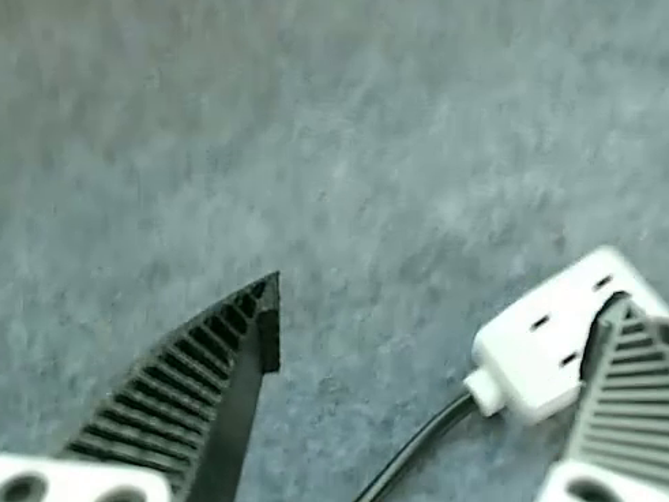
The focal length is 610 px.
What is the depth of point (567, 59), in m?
0.24
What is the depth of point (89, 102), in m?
0.26
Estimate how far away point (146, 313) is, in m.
0.21
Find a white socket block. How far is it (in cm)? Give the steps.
Pixel: (549, 340)
Opposite edges: (477, 404), (640, 274)
Apparent span = sqrt((640 - 477)**2 + (404 - 274)**2) = 208 px
Physical span ~ 5.9 cm
Distance = focal length * physical span / apparent span = 610 * 5.9 / 208 = 17.3 cm
